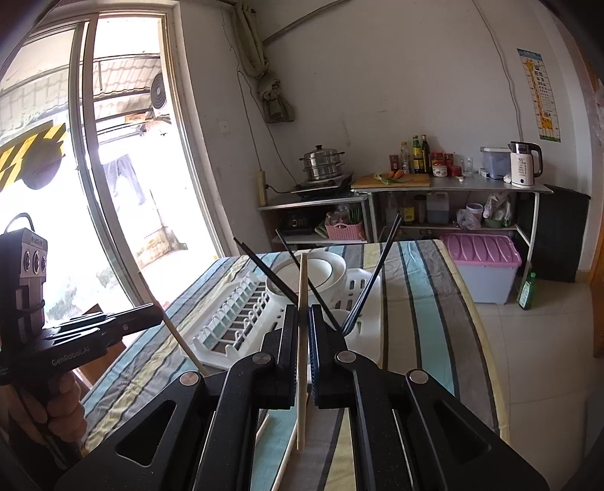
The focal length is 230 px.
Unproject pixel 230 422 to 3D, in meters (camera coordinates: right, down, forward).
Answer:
(-0.017, 0.042, 0.045)

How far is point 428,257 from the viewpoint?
18.58 inches

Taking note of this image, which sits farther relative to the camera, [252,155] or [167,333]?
[252,155]

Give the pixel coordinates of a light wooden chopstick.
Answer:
(302, 287)

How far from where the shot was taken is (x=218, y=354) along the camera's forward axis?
348mm

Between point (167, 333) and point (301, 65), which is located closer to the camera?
point (167, 333)

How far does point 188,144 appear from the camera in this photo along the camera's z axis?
1.075 meters

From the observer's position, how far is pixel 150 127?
2.013 meters

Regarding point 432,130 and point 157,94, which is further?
point 157,94

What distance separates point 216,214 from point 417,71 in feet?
5.099

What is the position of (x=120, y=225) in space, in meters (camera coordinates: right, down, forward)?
(-0.789, -0.126, 0.798)

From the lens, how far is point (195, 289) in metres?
0.600

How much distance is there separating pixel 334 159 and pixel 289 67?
0.825m

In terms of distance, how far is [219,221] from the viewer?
130.5 centimetres

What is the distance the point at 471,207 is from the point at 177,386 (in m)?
1.599

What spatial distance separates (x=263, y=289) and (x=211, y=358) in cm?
20.8

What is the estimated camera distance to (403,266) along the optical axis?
1.547 feet

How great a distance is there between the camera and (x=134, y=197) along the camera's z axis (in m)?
2.027
